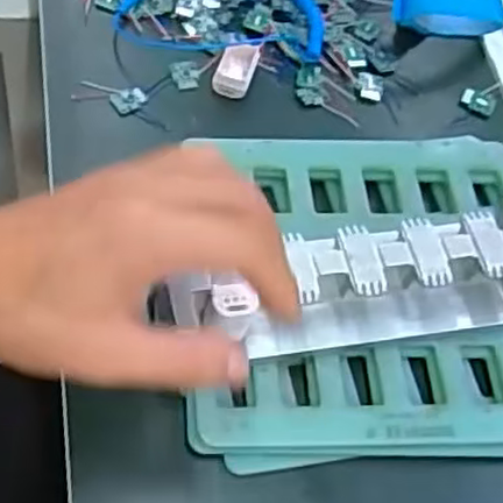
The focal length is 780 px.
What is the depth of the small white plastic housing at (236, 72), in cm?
49.6
